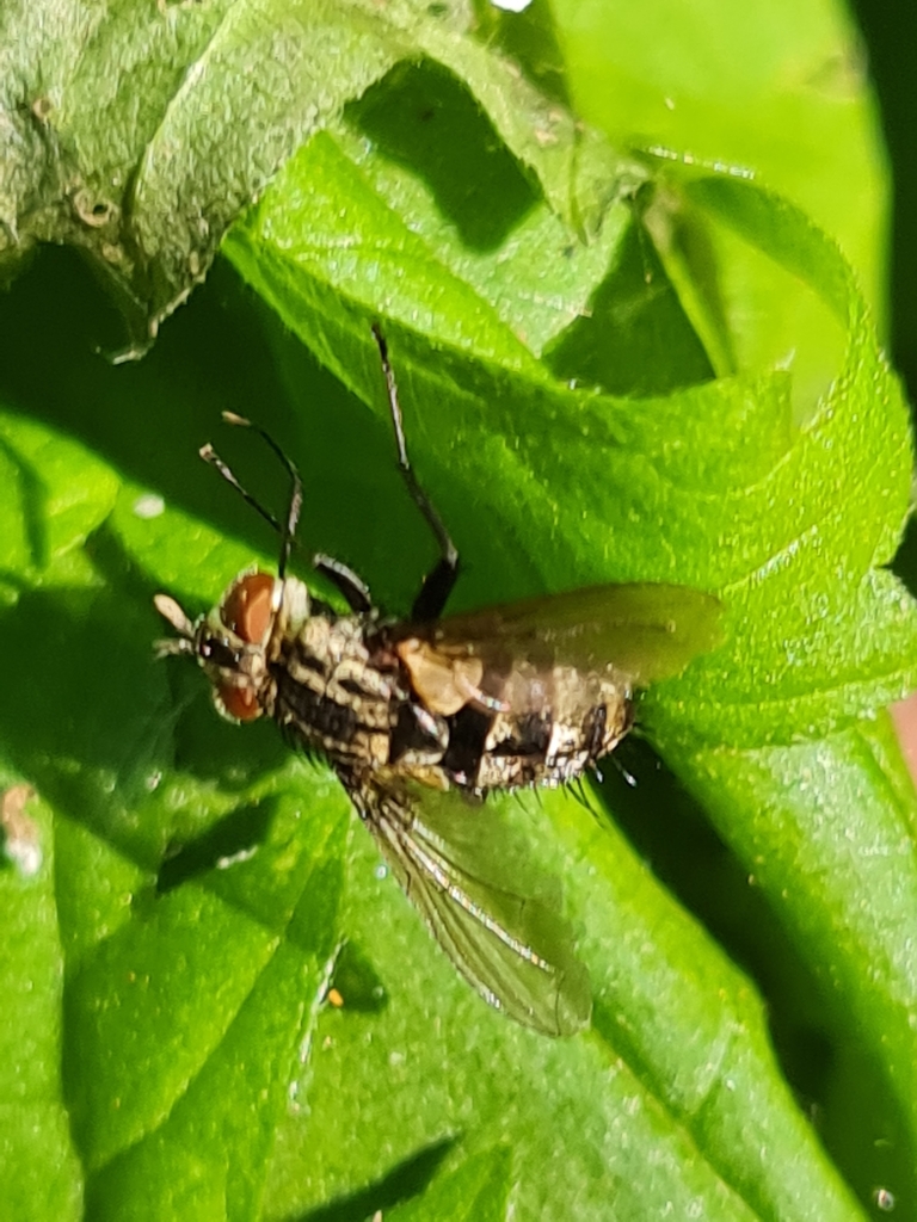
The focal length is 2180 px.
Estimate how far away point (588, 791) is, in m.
0.05
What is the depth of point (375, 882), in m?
0.05
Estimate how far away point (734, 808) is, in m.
0.05
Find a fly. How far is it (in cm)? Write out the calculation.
Location: (444, 718)
Endpoints: (209, 450), (591, 1007)
Size in pixels = √((591 − 209)² + (1007 − 450)²) = 675 px
Physical size ≈ 1.4 cm
Distance = focal length × physical size / size in pixels = 2180 × 1.4 / 675 = 4.5 cm
